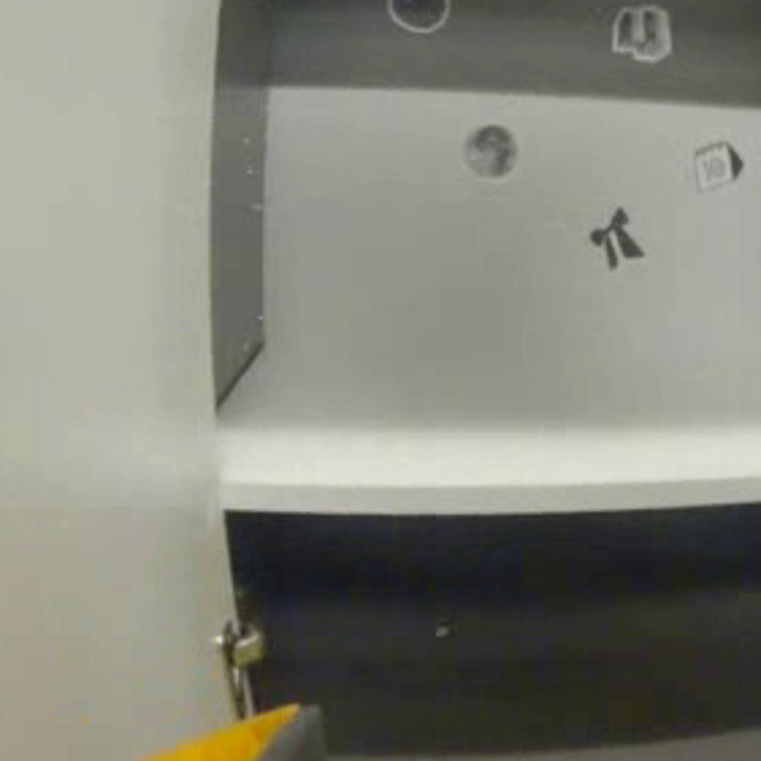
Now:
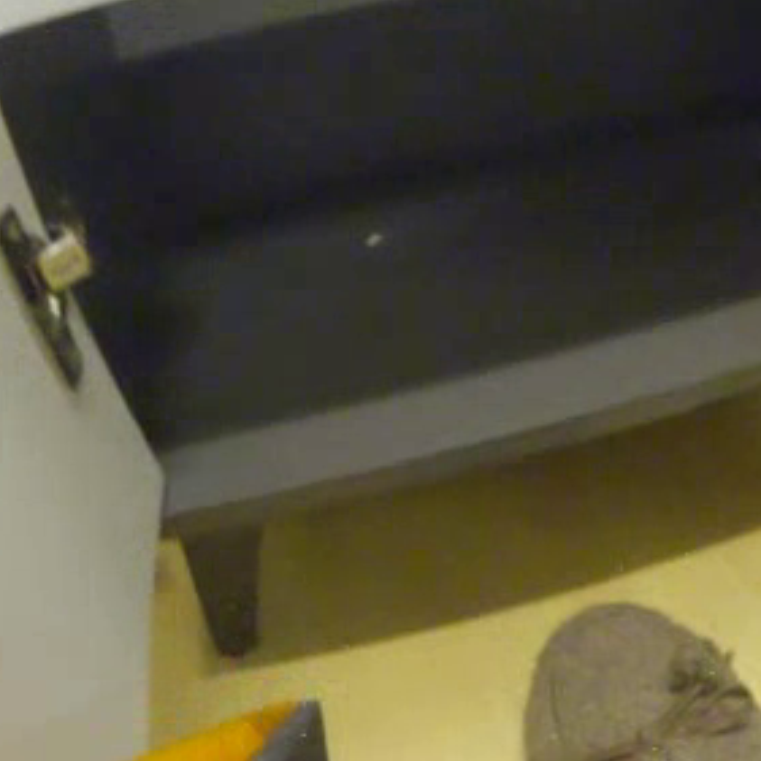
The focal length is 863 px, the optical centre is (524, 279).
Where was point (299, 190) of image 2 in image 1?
[392, 569]
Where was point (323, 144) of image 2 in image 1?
[419, 539]
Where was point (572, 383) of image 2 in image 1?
out of view
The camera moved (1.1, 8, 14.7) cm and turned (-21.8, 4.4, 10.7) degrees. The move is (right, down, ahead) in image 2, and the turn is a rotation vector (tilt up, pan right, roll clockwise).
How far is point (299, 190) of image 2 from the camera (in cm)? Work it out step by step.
Match in image 1: (392, 569)
Lens distortion: too large to triangulate
Depth ≈ 47.8 cm
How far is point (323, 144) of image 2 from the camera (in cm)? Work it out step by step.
Match in image 1: (419, 539)
Lens distortion: too large to triangulate
Depth ≈ 47.0 cm
